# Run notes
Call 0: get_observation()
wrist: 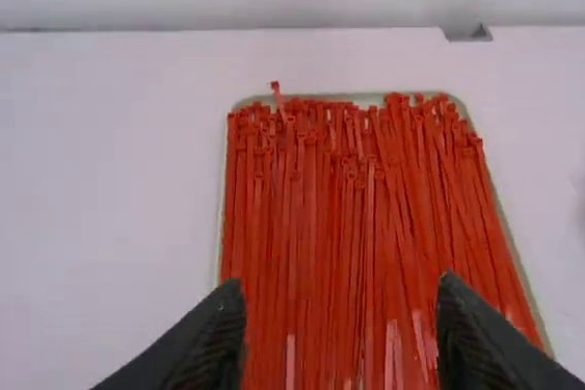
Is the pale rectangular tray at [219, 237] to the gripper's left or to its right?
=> Left.
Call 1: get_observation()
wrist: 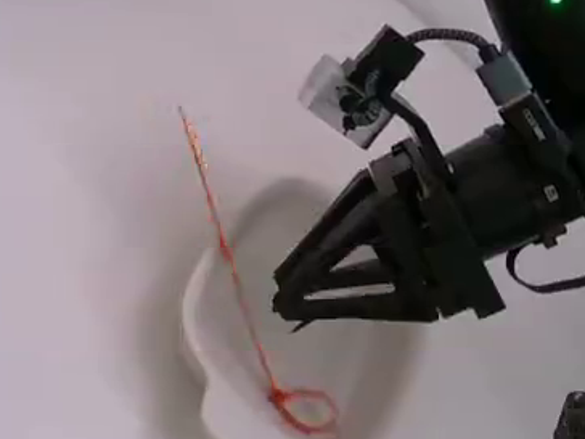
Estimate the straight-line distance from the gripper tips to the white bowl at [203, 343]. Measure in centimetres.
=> Approx. 22.5 cm.
